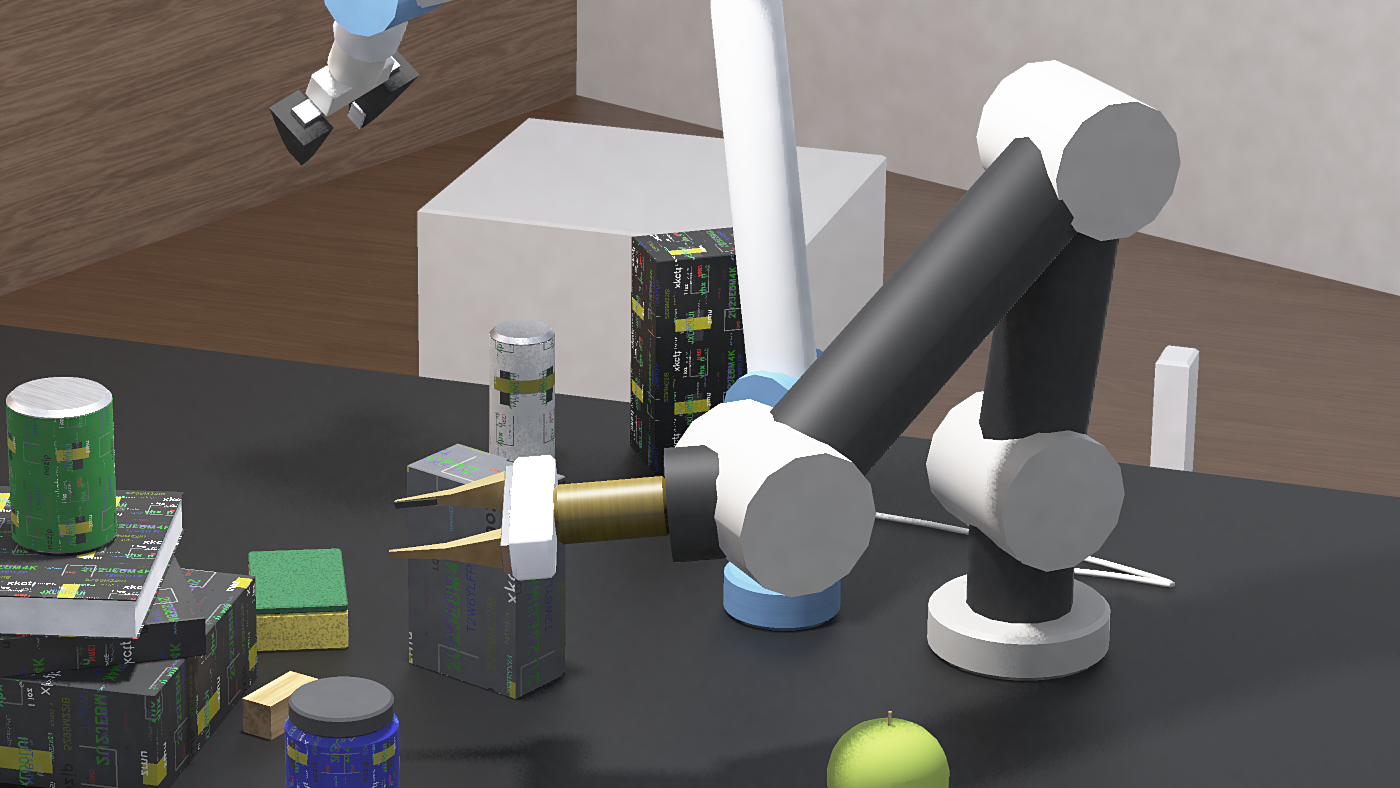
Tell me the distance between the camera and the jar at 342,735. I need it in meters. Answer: It's about 2.98m away.
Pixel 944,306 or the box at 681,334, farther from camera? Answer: My answer is the box at 681,334.
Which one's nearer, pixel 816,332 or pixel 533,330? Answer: Pixel 533,330 is the nearer one.
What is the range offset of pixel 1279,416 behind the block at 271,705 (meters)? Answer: By about 2.73m.
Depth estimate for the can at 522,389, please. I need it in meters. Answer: The camera is 3.59m from the can at 522,389.
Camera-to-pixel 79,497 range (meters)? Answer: Maybe 3.11m.
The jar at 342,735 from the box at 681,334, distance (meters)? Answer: 0.74m
